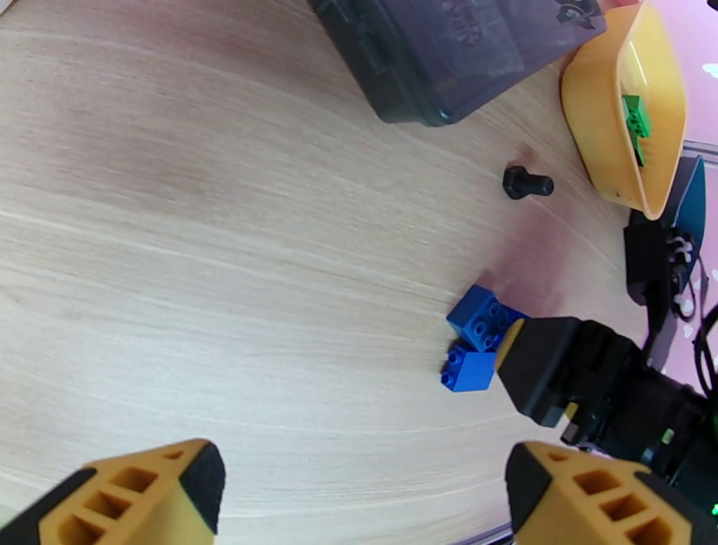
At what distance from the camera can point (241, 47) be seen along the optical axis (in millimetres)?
146

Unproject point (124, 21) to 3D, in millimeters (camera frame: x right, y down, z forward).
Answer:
(-113, -123, 114)

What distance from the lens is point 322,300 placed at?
20.3cm

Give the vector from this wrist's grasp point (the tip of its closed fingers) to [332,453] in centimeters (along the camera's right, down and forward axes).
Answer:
(-2.2, 6.8, 14.5)

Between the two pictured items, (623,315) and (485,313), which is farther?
(623,315)

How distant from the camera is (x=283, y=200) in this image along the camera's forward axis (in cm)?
17.9

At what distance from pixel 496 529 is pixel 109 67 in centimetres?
62.6

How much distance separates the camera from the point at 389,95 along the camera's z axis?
15.5cm

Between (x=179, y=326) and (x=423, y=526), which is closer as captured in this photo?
(x=179, y=326)

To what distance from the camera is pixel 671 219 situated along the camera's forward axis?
0.958 feet

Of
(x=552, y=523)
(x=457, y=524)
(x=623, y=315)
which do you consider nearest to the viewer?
(x=552, y=523)

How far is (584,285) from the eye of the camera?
1.072ft

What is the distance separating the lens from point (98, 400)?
15.6cm

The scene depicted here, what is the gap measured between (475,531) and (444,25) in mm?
513

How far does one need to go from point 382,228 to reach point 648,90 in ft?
1.387

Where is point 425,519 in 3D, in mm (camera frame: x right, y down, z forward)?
(64, 240, 316)

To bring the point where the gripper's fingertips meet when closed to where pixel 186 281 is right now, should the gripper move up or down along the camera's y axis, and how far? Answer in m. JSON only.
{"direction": "up", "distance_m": 0.048}

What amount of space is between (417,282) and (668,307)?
0.157 metres

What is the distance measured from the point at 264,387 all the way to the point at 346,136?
0.143 meters

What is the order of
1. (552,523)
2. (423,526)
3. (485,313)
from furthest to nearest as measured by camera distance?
(423,526) > (485,313) > (552,523)

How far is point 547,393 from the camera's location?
7.04 inches

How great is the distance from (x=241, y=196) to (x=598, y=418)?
0.211m

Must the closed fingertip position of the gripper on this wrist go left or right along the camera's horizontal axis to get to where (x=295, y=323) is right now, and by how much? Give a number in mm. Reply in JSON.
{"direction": "left", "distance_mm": 38}

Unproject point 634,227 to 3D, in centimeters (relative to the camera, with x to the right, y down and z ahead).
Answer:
(17.2, -3.3, 18.6)

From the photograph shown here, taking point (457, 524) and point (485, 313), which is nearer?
point (485, 313)

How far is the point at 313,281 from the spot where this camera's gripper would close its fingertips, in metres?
0.121

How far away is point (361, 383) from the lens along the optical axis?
0.230 metres
